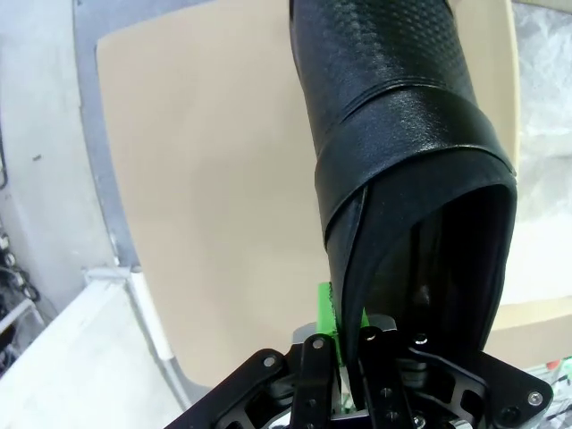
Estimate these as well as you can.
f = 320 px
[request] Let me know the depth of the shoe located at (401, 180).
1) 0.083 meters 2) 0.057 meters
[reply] 1) 0.083 meters
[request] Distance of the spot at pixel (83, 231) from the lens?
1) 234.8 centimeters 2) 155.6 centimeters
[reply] 2) 155.6 centimeters
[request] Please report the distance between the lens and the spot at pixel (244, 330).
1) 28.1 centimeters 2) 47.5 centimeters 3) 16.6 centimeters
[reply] 2) 47.5 centimeters
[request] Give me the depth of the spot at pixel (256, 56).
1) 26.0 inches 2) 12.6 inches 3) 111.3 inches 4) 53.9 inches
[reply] 2) 12.6 inches
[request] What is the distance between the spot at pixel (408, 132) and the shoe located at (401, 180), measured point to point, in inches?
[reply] 0.6 inches
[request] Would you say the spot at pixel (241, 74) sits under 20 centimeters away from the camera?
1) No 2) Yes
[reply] 1) No
